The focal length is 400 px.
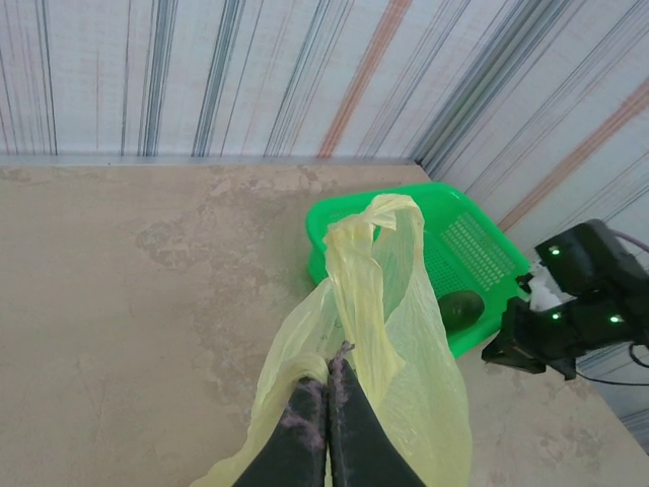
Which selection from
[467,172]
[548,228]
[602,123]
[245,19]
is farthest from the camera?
[467,172]

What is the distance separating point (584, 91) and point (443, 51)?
0.262 m

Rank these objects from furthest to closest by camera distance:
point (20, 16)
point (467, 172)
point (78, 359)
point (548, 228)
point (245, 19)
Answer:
point (467, 172), point (548, 228), point (245, 19), point (20, 16), point (78, 359)

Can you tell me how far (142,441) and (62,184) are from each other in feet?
1.145

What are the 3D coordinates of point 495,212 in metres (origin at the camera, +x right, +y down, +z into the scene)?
(0.383, -0.062, 0.861)

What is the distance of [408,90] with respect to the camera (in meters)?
0.792

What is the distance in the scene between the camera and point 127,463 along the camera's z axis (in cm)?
35.6

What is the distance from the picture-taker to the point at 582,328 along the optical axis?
416 mm

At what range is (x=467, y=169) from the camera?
2.968 feet

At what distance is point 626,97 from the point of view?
2.155 ft

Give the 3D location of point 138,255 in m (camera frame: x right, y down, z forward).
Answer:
(-0.229, 0.018, 0.495)

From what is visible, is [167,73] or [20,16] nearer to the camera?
[20,16]

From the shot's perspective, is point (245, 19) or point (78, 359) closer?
point (78, 359)

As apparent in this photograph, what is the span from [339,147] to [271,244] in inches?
13.08

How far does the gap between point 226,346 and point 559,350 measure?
1.244ft

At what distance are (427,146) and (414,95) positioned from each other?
0.563 ft

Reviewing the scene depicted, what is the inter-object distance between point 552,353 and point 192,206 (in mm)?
505

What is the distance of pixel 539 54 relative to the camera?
2.469 ft

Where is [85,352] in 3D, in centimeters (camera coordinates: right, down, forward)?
(-24.0, 11.4, 40.0)

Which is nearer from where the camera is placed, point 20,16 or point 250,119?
point 20,16

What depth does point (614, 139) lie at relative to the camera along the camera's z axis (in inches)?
26.59

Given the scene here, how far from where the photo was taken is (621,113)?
0.664 metres

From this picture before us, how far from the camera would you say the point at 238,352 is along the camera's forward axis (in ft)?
1.528
